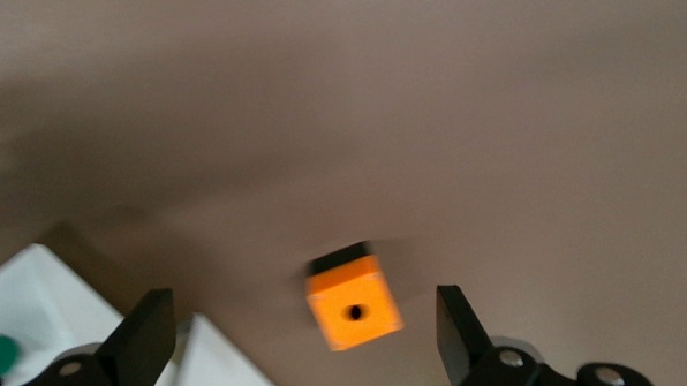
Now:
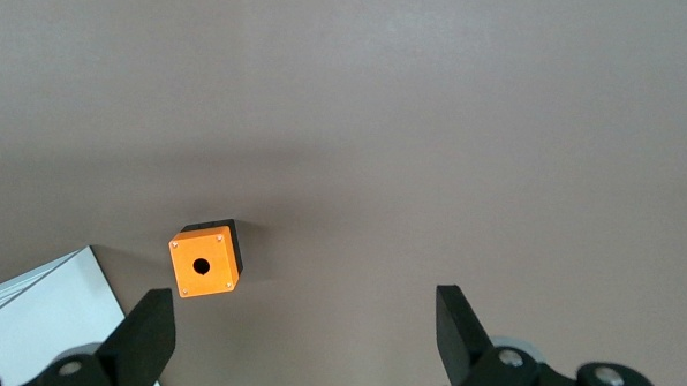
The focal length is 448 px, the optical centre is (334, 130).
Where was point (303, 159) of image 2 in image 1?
[441, 150]
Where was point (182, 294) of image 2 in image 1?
[337, 347]
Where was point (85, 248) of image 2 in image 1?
[197, 317]
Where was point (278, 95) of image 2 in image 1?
[397, 78]
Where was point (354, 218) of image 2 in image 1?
[510, 204]
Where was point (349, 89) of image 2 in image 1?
[488, 49]
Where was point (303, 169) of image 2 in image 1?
[442, 163]
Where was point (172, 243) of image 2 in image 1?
[313, 296]
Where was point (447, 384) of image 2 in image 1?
on the gripper
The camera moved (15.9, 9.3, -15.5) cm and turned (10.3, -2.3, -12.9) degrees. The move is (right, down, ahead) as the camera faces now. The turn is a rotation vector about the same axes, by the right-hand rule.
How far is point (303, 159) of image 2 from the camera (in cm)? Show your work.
In image 1: (441, 150)
Lens distortion: small
Corrected for the turn = (441, 150) rotated by (-10.3, 2.3, 12.9) degrees = (447, 259)
Shift in x = 447 - 303 = 144 px
Pixels from centre = 447 - 334 = 113 px
Depth = (focal length * move right - pixels from centre * move ahead) / shift = (448 * 15.9 - 113 * (-15.5)) / 144 = (7123.2 - (-1751.5)) / 144 = 8874.7 / 144 = 61.6 cm
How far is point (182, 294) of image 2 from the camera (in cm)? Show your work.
In image 1: (337, 347)
Lens distortion: small
Corrected for the turn = (337, 347) rotated by (-10.3, 2.3, 12.9) degrees = (293, 453)
Shift in y = 453 - 294 = 159 px
Pixels from centre = 453 - 130 = 323 px
Depth = (focal length * move down - pixels from centre * move ahead) / shift = (448 * 9.3 - 323 * (-15.5)) / 159 = (4166.4 - (-5006.5)) / 159 = 9172.9 / 159 = 57.7 cm
